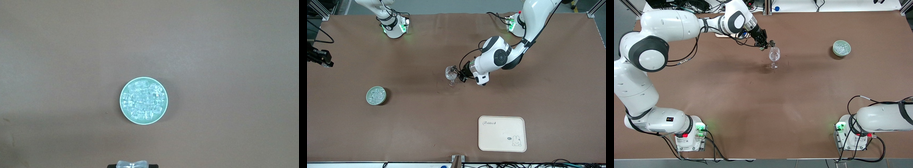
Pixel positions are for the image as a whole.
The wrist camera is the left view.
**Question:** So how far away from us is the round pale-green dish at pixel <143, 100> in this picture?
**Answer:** 58.0 centimeters.

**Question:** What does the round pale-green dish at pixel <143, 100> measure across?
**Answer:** 13.5 centimeters.

